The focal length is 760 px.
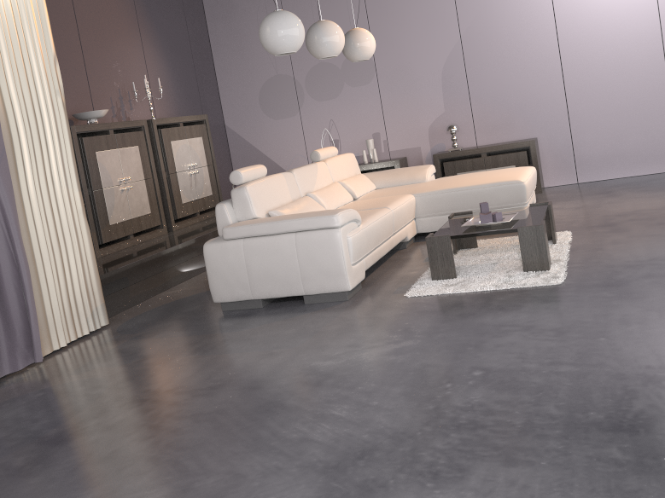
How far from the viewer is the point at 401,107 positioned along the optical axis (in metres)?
8.42

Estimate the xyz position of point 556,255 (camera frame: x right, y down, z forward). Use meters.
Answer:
(1.40, 0.04, 4.72)

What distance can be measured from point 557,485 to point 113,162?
5153 millimetres

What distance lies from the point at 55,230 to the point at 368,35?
10.6ft

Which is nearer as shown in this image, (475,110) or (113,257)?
(113,257)

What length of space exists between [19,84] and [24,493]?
2.63 m

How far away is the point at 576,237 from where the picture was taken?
17.1ft

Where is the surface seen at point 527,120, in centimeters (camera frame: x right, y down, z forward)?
(209, -138, 801)

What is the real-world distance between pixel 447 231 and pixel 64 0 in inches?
164

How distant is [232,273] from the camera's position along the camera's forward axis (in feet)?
15.5

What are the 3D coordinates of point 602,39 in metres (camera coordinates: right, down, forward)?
(2.78, -2.15, 7.59)

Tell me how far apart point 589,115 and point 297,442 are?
6212mm

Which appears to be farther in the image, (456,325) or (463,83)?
(463,83)

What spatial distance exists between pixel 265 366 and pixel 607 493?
1868 mm

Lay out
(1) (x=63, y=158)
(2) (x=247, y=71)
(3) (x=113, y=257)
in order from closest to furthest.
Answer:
(1) (x=63, y=158), (3) (x=113, y=257), (2) (x=247, y=71)

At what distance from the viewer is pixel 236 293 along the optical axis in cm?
474

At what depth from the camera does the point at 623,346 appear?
2993 millimetres

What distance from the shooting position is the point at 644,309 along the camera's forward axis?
3.40 meters

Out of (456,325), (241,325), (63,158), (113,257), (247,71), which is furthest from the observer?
(247,71)

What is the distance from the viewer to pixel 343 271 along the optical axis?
4.48m

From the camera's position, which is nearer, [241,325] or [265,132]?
[241,325]

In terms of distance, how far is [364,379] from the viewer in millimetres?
3146

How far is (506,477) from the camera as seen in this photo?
2.15m
